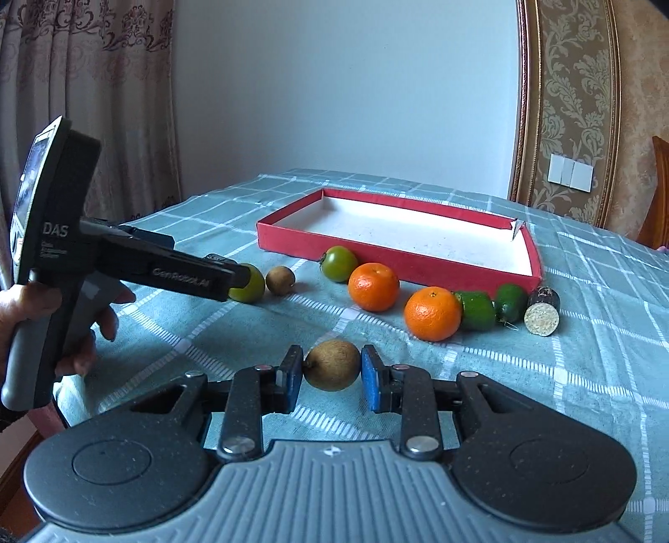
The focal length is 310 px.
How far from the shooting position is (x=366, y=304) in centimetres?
25.8

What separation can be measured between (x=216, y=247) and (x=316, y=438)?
0.298 m

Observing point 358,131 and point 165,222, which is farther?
point 358,131

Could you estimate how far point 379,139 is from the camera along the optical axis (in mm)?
938

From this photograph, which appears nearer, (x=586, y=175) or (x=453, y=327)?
(x=453, y=327)

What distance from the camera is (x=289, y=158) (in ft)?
3.429

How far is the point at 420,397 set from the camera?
0.076 metres

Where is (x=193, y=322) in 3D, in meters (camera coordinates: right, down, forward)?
(-0.115, 0.037, 0.242)

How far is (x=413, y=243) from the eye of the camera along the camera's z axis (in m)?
0.394

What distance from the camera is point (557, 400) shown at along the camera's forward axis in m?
0.168

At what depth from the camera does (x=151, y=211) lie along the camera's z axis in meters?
1.064

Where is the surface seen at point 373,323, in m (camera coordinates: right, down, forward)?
(0.033, 0.036, 0.248)

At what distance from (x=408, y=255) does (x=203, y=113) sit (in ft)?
3.604

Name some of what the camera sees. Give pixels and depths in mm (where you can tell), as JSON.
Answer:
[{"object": "red tray", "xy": [389, 259]}, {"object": "checked cloth", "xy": [586, 376], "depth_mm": 179}]

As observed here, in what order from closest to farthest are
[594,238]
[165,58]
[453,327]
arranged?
[453,327] → [594,238] → [165,58]

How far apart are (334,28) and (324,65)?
0.146 metres

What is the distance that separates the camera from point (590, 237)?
1.554 ft

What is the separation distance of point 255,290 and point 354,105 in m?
0.868
